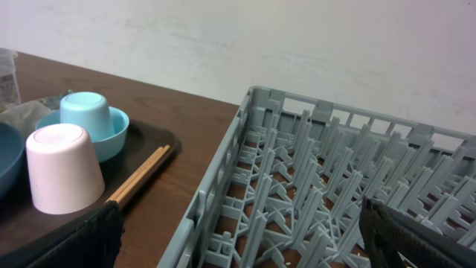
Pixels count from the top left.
If this photo were printed on thin paper and viewed from the back against a light, which side would the brown tray @ column 25, row 223 be on, left or right?
(a) right (b) left
a
Does moving the light blue bowl @ column 108, row 146 to the image centre require increasing its x-coordinate?
(a) yes (b) no
a
